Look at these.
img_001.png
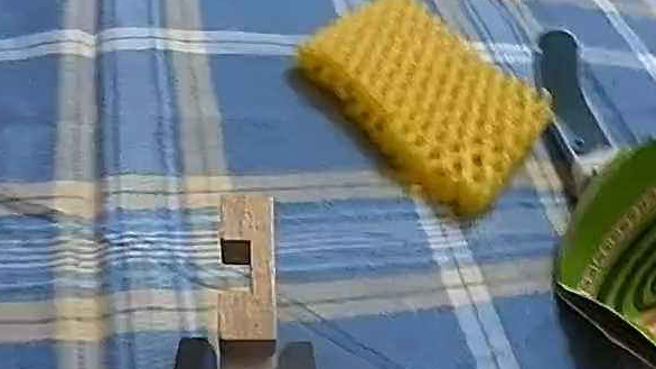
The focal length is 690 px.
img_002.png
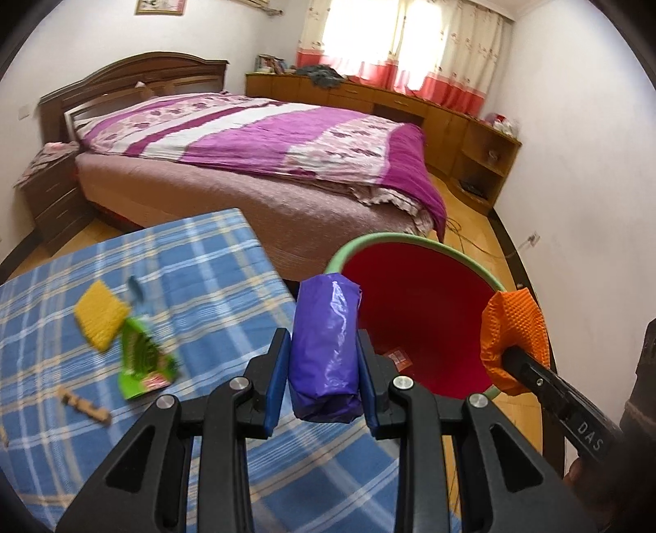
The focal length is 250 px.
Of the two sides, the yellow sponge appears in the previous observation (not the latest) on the right.
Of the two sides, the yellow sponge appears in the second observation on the left.
